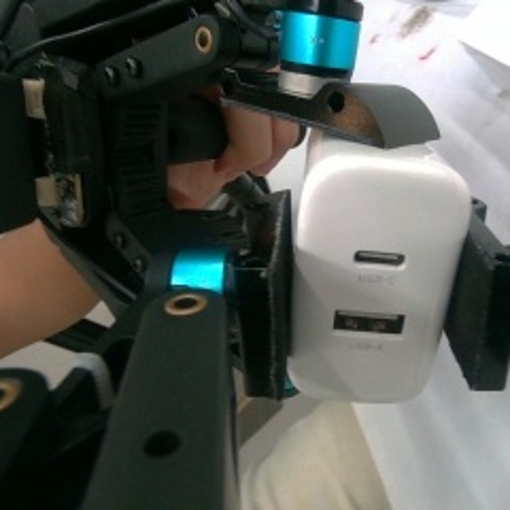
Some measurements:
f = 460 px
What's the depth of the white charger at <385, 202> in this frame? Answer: Maybe 8.4 cm.
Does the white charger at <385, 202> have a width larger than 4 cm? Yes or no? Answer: no
